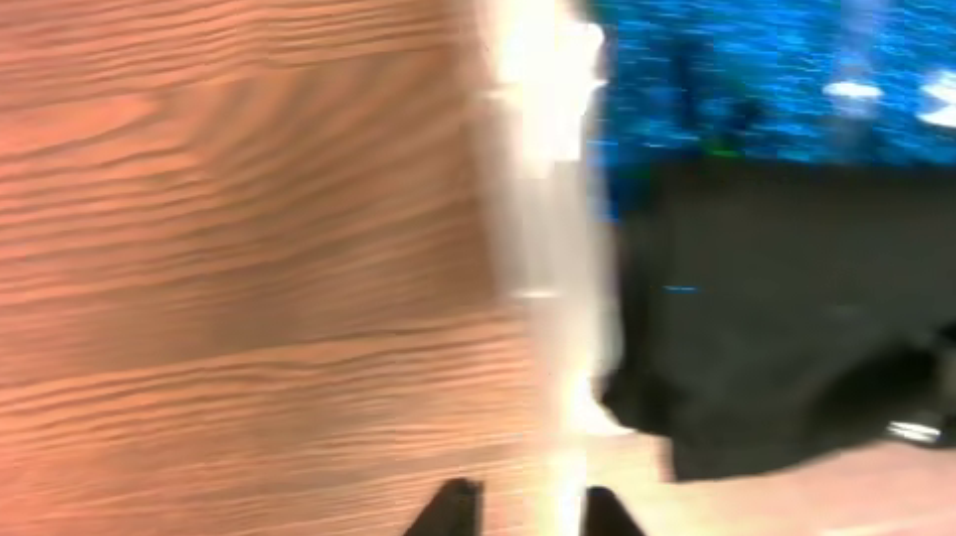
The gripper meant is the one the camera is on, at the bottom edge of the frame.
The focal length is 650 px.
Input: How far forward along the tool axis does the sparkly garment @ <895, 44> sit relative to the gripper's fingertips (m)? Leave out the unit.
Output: 0.158
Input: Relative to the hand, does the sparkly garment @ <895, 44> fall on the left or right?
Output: right
